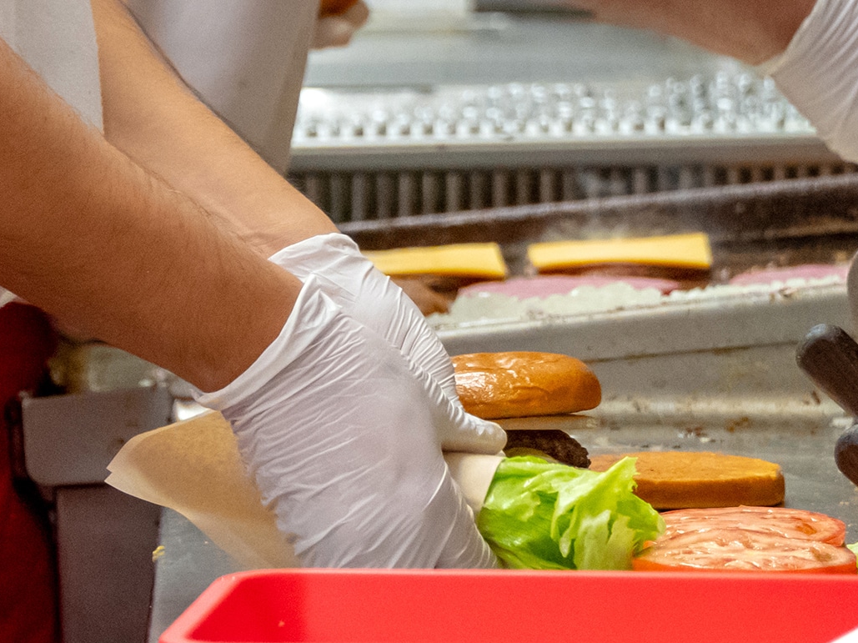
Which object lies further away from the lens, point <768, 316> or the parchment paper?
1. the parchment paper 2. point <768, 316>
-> 2
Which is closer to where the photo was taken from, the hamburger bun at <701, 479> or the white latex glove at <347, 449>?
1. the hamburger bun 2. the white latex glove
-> 2
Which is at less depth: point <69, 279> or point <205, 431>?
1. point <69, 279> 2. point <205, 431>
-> 1
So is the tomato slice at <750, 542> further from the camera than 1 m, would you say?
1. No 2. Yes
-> 1
